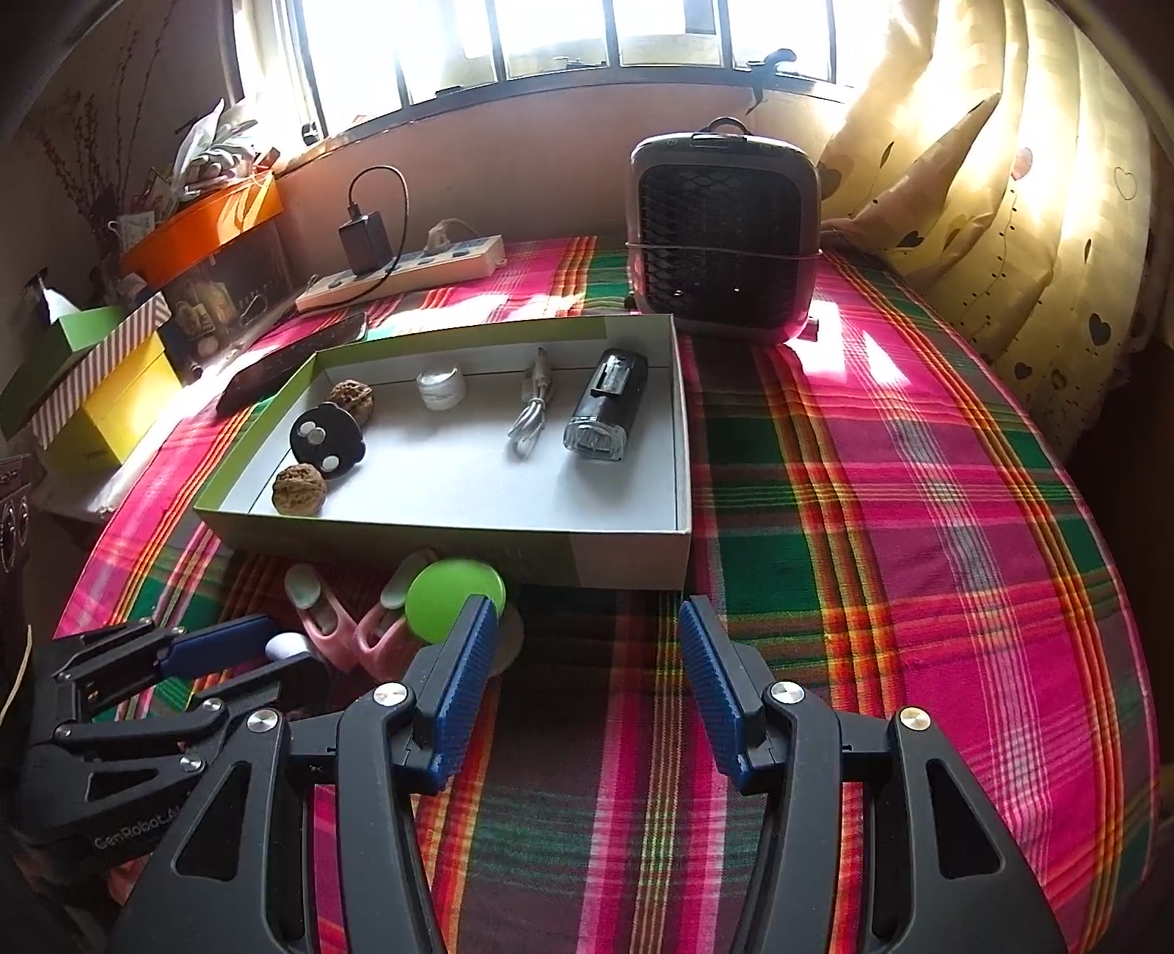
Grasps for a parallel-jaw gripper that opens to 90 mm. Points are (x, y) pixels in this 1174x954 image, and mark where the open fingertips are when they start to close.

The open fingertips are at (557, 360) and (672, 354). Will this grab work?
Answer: No

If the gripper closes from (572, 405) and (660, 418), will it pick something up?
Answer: Yes

